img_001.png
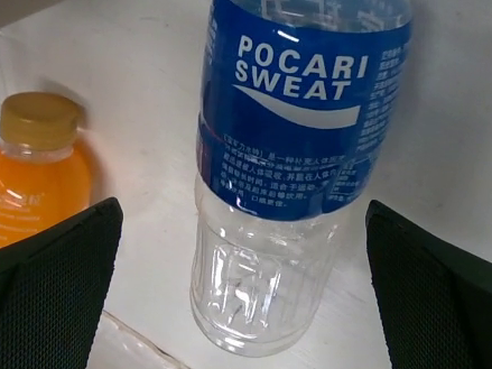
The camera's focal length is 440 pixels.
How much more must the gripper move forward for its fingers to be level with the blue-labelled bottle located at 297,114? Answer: 0.5 centimetres or so.
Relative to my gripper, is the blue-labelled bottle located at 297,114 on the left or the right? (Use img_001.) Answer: right
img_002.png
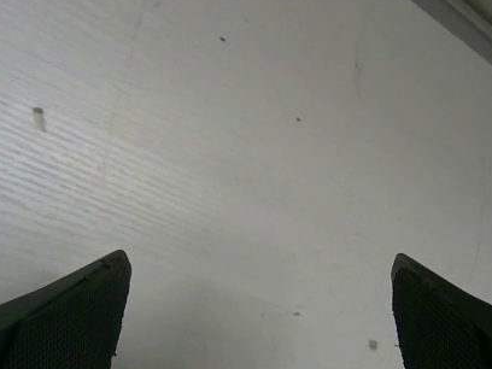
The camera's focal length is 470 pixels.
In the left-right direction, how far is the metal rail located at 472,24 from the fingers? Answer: About 14.3 centimetres to the right, I think.
